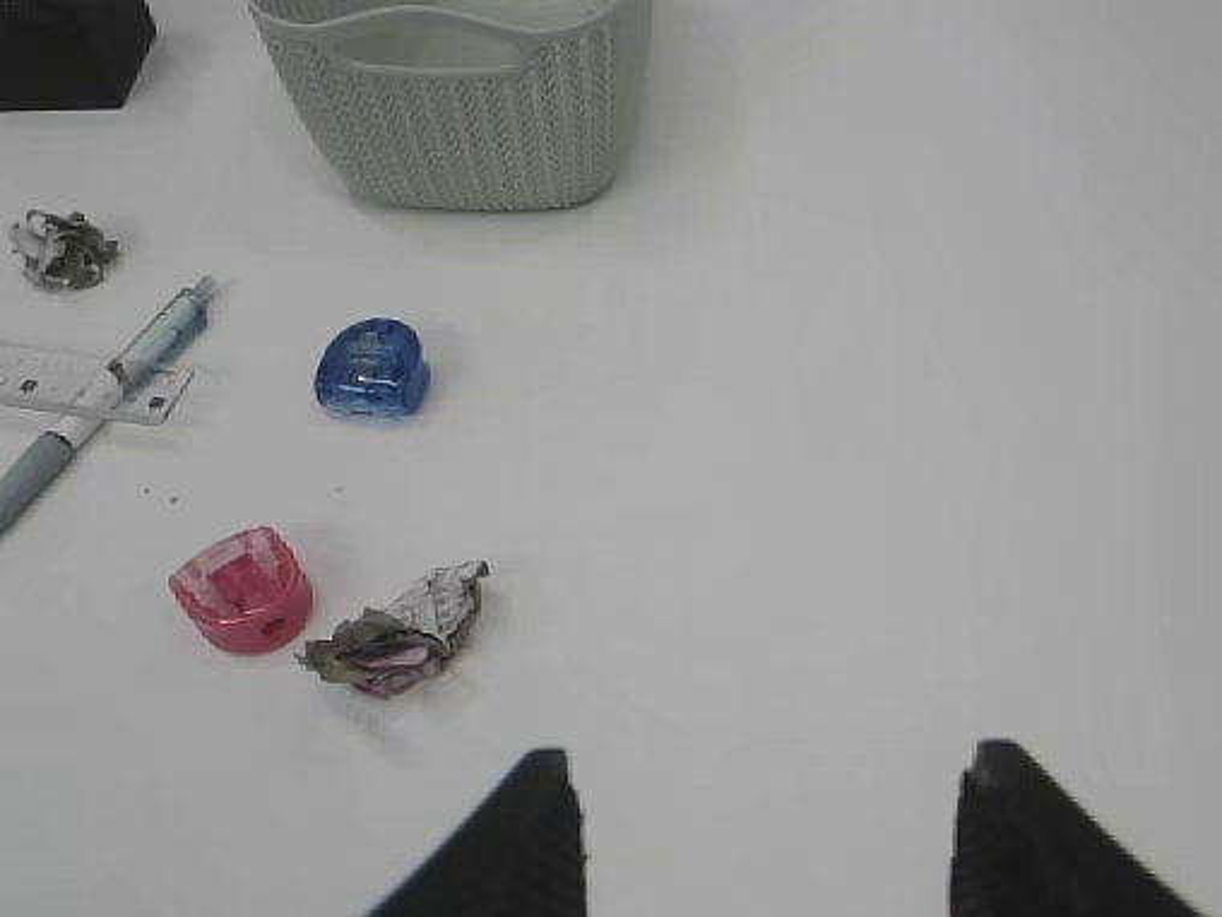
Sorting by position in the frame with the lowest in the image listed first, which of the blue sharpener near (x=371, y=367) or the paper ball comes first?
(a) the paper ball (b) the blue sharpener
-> (a)
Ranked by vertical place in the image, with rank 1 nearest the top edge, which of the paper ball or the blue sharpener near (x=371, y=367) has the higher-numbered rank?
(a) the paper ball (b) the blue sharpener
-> (a)
